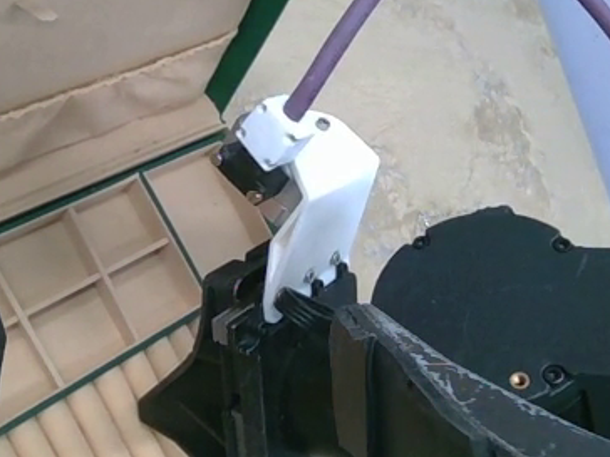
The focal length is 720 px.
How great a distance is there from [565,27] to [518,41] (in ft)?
0.401

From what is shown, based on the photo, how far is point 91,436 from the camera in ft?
1.135

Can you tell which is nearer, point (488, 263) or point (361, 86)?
point (488, 263)

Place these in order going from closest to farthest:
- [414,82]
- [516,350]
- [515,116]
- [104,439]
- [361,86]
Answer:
[516,350] < [104,439] < [361,86] < [414,82] < [515,116]

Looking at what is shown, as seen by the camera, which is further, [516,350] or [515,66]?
[515,66]

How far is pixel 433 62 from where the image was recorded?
69.8 cm

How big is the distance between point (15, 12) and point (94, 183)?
13.2 cm

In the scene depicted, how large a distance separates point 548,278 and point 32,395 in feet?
0.838

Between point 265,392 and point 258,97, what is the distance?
330 mm

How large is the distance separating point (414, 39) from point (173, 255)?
390 millimetres

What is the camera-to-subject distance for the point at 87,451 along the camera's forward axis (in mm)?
342

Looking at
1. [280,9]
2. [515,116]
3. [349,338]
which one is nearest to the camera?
[349,338]

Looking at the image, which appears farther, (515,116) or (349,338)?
(515,116)

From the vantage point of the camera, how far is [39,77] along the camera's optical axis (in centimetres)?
30.9

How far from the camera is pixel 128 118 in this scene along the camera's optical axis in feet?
1.297

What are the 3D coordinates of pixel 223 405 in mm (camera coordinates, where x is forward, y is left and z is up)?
(285, 33, -70)

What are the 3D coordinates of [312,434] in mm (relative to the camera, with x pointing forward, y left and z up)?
(263, -2, -74)

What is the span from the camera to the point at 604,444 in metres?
0.086

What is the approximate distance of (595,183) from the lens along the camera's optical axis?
0.801 meters

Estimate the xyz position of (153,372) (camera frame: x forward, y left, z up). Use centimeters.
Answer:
(37.5, 8.1, -7.5)

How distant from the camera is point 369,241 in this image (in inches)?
22.65

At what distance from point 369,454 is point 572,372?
65 mm

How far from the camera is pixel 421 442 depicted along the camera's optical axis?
0.102 metres
